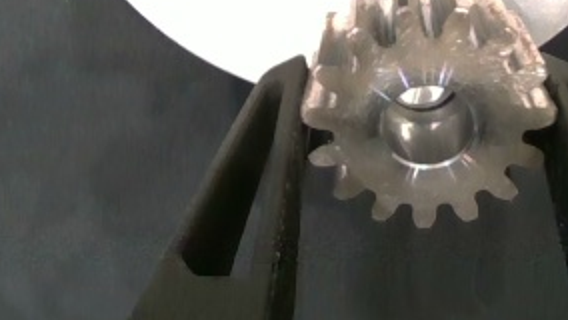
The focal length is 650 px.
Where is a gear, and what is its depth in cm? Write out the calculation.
Position in the image: (425, 121)
Opposite edges: (314, 62), (527, 129)
Span in pixels = √((527 - 314)² + (129 - 62)²) = 223 px
Physical span ≈ 3.6 cm
Distance from the camera = focal length · physical span / span in pixels = 650 · 3.6 / 223 = 10.5 cm
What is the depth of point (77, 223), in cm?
19.6
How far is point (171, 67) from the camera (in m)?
0.17
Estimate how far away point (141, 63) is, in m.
0.17
